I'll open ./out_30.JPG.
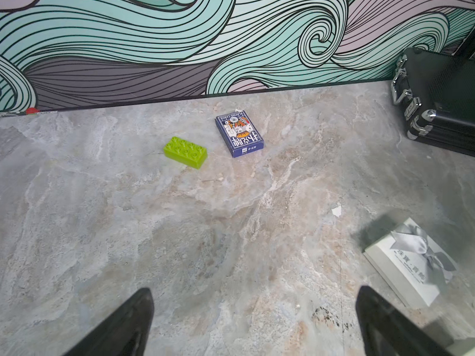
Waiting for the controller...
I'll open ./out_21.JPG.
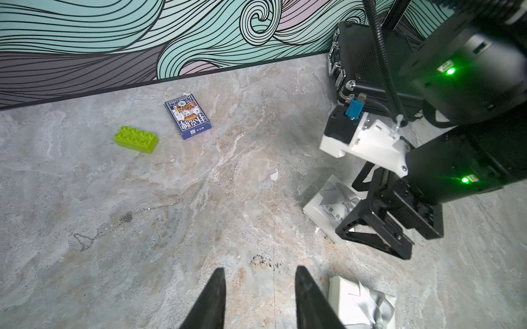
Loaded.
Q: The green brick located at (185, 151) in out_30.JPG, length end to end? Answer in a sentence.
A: In real life, the green brick located at (185, 151) in out_30.JPG is about 2.7 inches long.
